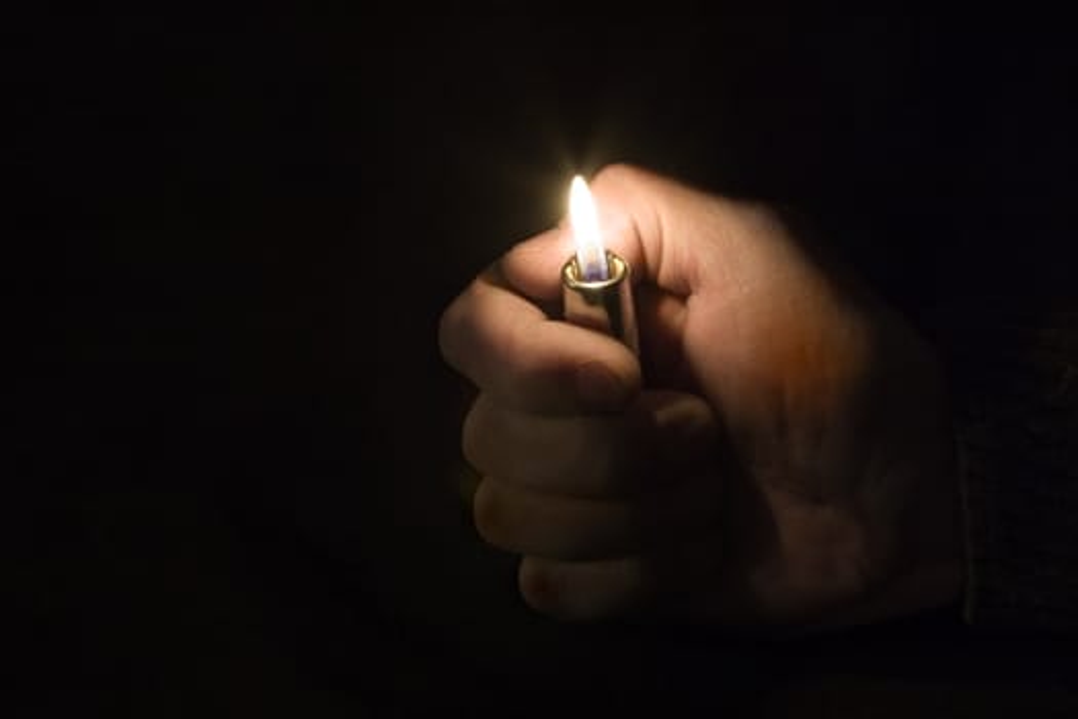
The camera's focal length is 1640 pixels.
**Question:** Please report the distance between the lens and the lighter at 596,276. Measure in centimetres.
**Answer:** Its depth is about 32.4cm.

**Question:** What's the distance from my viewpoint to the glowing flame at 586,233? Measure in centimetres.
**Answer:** That's 32.3cm.

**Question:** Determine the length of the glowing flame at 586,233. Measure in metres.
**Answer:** About 0.021m.

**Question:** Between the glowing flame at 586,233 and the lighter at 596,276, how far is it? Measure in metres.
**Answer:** Looks like 0.009m.

